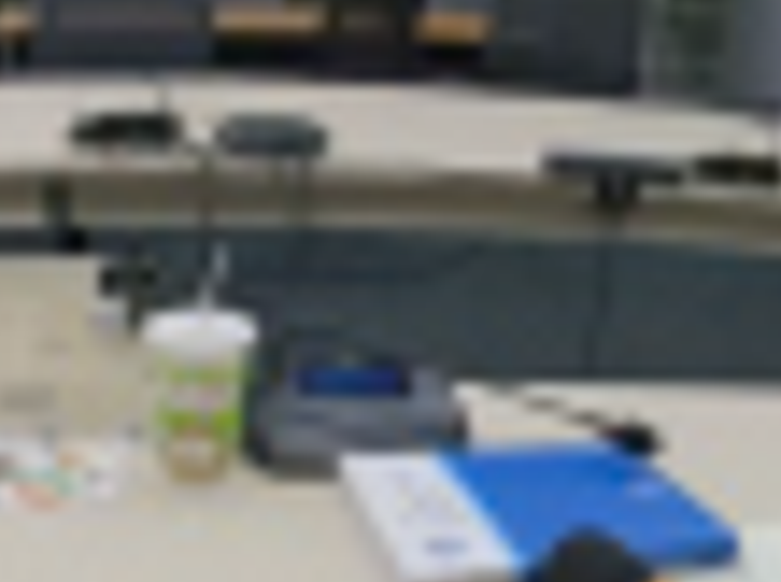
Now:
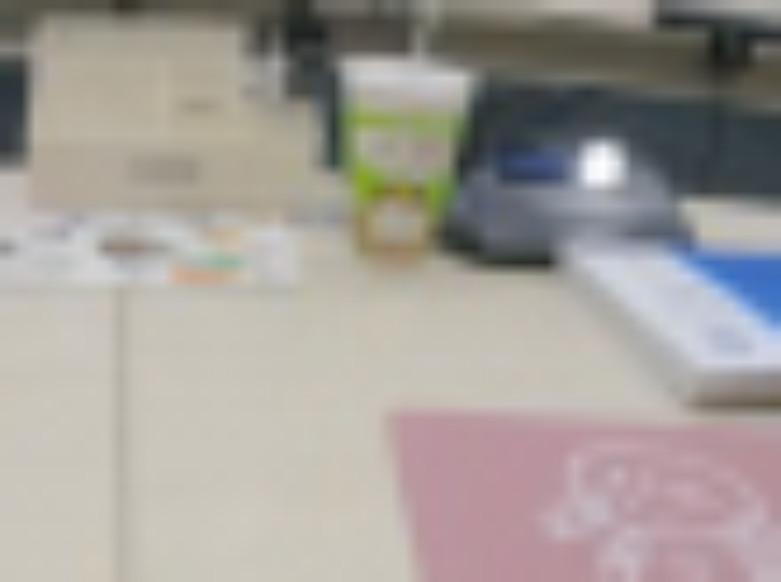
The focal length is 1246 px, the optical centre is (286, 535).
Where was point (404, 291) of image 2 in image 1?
[200, 503]
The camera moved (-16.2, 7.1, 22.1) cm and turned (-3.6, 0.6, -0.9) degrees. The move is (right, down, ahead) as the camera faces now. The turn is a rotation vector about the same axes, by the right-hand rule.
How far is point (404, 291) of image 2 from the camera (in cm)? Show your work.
Same point in image 1: (200, 503)
Lens distortion: small
Corrected for the turn = (200, 503) rotated by (3.6, -0.6, 0.9) degrees = (188, 423)
Parallax in x = 188 - 404 = -216 px
Pixels from centre = 188 - 286 = -98 px
Depth = (focal length * move right - pixels from centre * move ahead) / parallax = (1246 * (-16.2) - (-98) * 22.1) / (-216) = (-20185.2 - (-2165.8)) / (-216) = -18019.4 / (-216) = 83.4 cm
